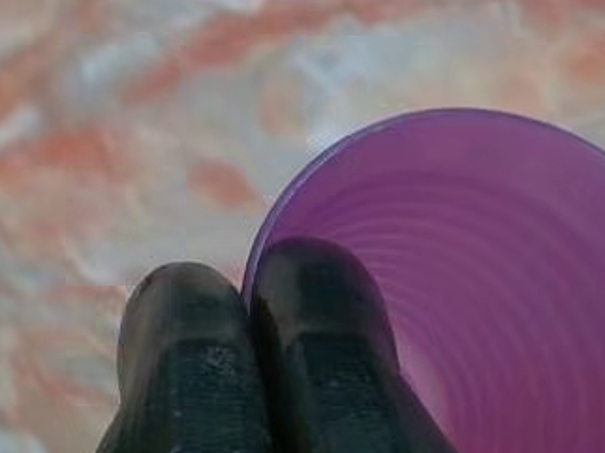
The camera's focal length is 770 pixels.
Depth-wise, which is further back, the point at (106, 49) or the point at (205, 312)? Reply in plain English. Of the pair the point at (106, 49) and the point at (205, 312), the one farther out is the point at (106, 49).
Depth reading at the point at (100, 393)? Reply in plain English. In camera coordinates, the point at (100, 393) has a depth of 0.220 metres.
Guess how far the point at (27, 286) is from the lens. Reply in plain English. Looking through the camera, the point at (27, 286) is about 0.239 metres away.
Let me know the depth of the point at (85, 326). Reply in plain English. The depth of the point at (85, 326) is 0.233 metres.
